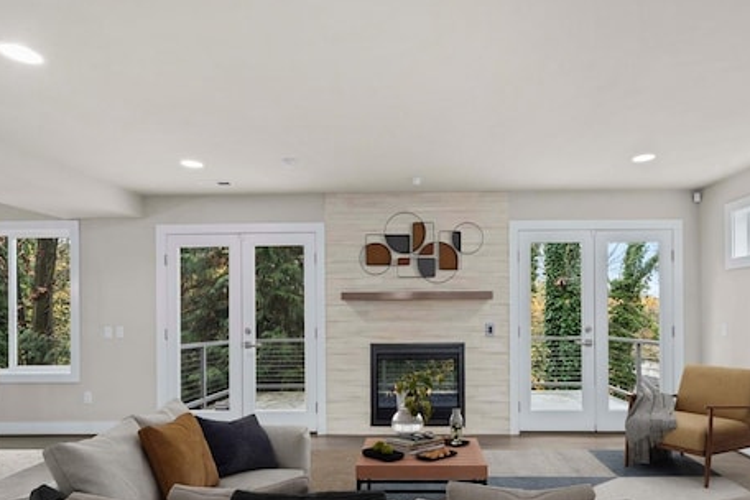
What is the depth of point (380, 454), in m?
3.27
